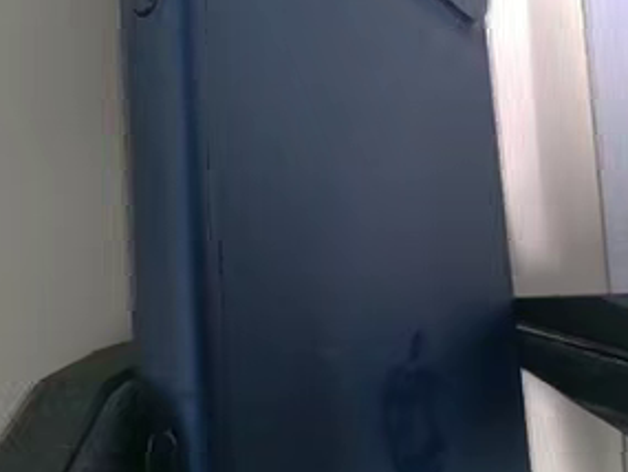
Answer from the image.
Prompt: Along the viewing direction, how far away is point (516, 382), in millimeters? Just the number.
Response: 135

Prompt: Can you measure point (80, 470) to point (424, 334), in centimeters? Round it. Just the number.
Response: 6

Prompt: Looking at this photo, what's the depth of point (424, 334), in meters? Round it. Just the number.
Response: 0.12

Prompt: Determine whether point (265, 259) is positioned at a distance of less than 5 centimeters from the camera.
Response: no

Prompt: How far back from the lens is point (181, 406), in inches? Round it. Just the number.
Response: 3

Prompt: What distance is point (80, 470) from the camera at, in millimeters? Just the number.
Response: 70

